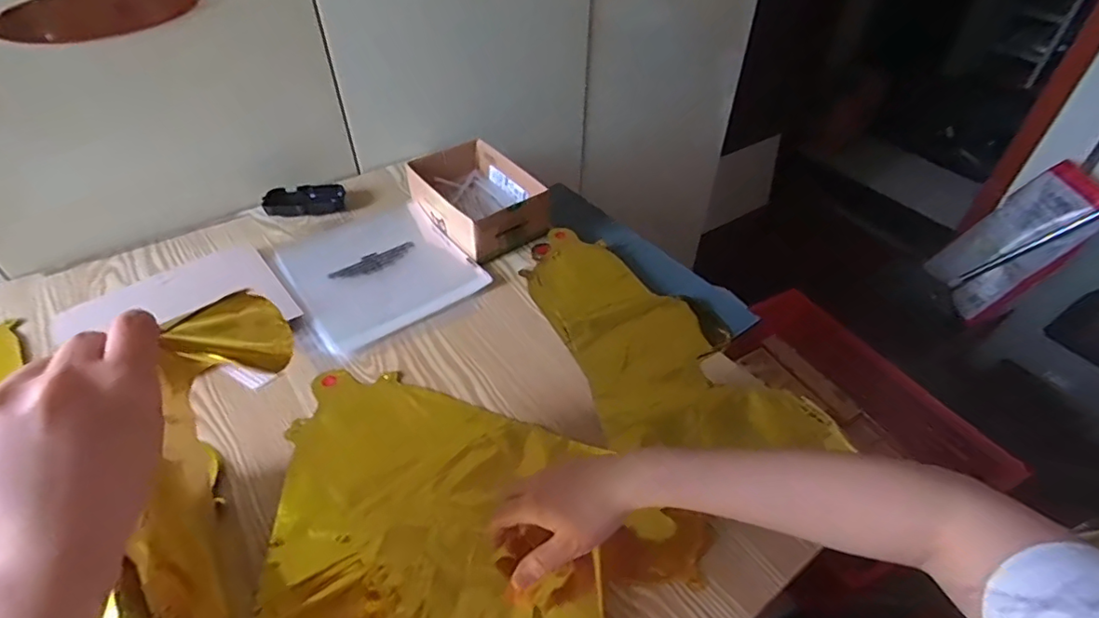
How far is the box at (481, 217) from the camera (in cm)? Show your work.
Opposite edges: (432, 153), (530, 242)
Physical size ~ 18.3 cm
Size in pixels = sqrt((530 - 432)**2 + (242 - 153)**2) = 132 px
Focal length ~ 560 px
Depth = focal length * physical size / size in pixels = 560 * 18.3 / 132 = 77.6 cm
